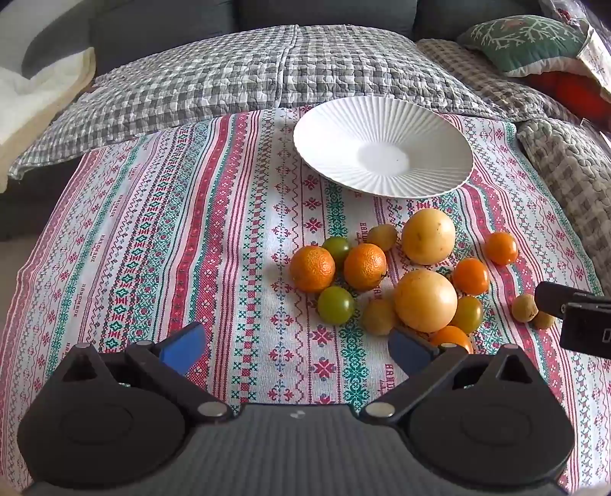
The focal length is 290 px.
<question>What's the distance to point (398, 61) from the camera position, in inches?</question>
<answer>15.8 in</answer>
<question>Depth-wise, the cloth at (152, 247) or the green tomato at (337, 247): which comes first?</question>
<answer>The green tomato</answer>
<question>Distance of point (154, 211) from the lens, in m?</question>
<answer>0.307 m</answer>
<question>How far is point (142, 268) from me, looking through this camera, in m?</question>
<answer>0.261 m</answer>
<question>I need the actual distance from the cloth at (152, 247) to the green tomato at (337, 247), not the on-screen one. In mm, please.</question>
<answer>194 mm</answer>
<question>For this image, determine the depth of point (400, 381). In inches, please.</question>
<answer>7.3 in</answer>
